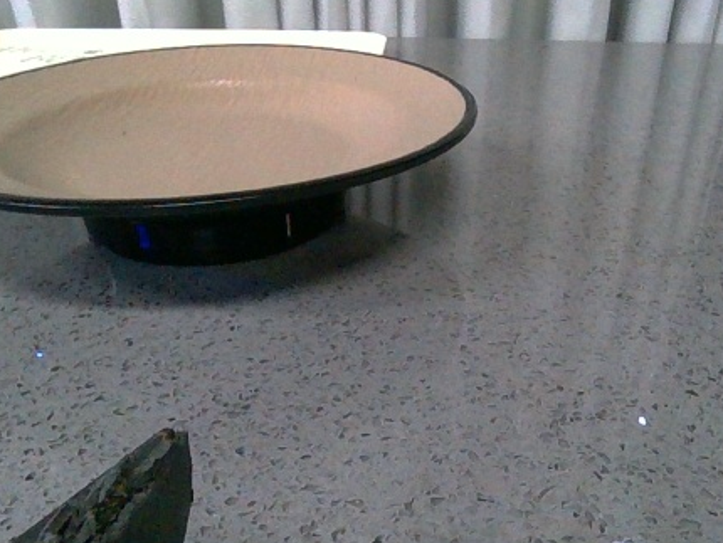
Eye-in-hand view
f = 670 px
Check: the spot at pixel (152, 41) nearer than 2000 mm to camera? (yes/no)

yes

In this image, which is closer: the spot at pixel (374, 498) or the spot at pixel (560, 192)? Reply in plain English.

Looks like the spot at pixel (374, 498).

Say the depth of the spot at pixel (301, 342). Reply in plain English.

It's 214 mm away.

hey which is further back, the spot at pixel (651, 308) or the spot at pixel (676, 46)
Reply in plain English.

The spot at pixel (676, 46), I'd say.

Please report the distance between the lens and the spot at pixel (59, 111). Reply in plain English.

Roughly 322 mm from the viewpoint.

